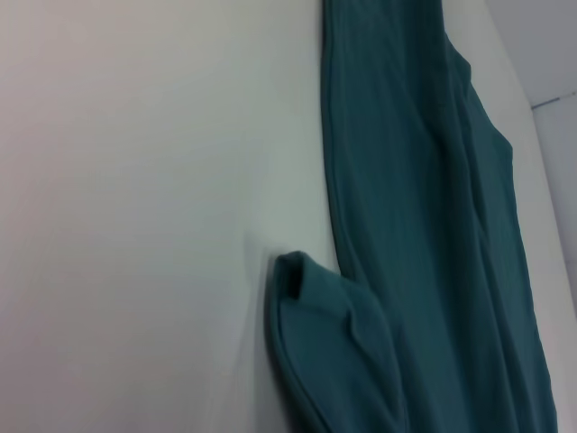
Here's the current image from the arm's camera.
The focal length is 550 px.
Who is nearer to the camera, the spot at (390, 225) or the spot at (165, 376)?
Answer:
The spot at (165, 376).
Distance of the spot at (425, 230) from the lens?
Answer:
14.8 in.
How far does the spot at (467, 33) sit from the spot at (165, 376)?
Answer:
30.2 in.
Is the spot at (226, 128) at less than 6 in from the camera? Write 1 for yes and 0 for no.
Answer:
0
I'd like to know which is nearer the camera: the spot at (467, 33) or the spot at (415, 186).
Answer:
The spot at (415, 186).
